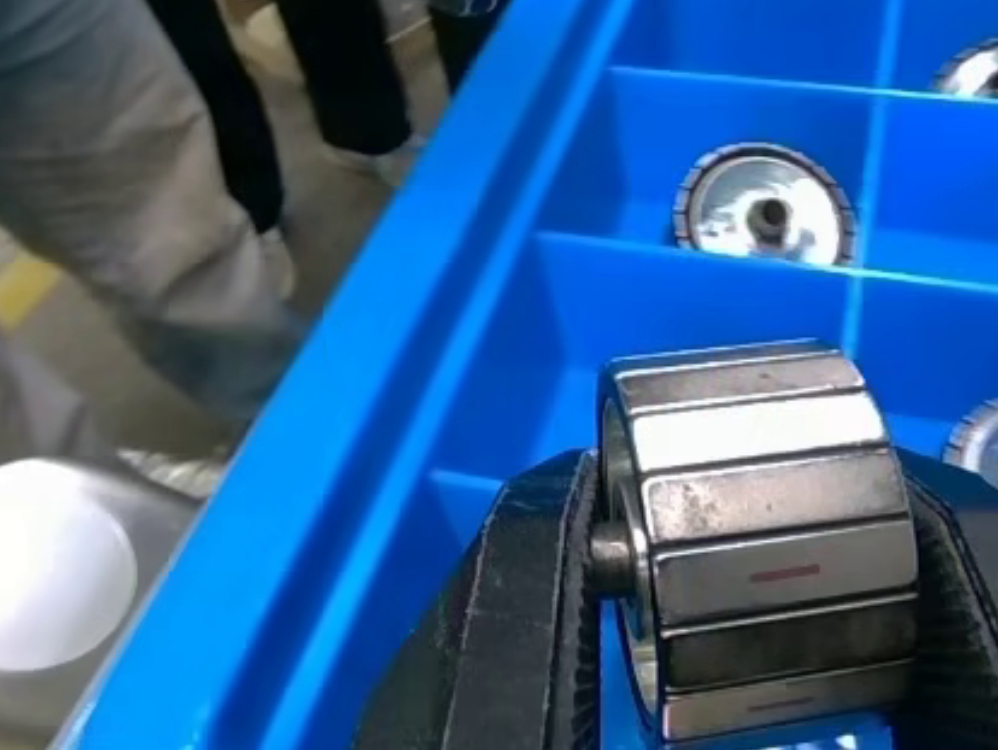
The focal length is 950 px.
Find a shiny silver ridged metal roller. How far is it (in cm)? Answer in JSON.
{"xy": [753, 546], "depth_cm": 7.7}
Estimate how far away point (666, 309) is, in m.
0.158
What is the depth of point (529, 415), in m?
0.157
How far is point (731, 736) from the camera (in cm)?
8.1
